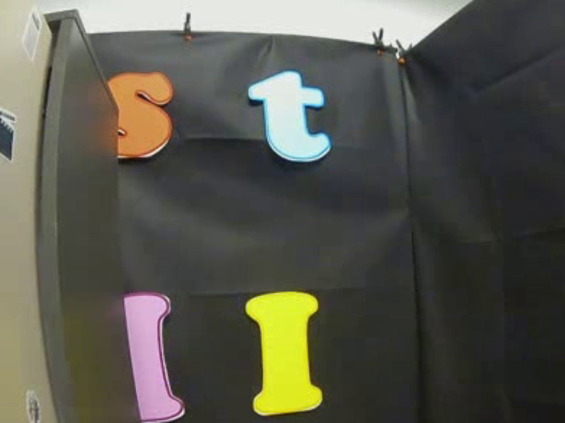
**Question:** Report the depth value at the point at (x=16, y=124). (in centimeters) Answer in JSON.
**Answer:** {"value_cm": 34.6}

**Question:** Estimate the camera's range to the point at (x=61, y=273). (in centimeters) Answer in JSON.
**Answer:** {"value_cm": 38.1}

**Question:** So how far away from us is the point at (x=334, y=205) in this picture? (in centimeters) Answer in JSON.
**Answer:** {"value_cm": 106.6}

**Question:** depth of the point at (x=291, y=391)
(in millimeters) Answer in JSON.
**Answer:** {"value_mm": 950}

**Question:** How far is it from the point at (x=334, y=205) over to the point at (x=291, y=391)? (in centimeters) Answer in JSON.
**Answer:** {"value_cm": 49.2}

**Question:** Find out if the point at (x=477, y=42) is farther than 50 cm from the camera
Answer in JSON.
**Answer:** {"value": true}

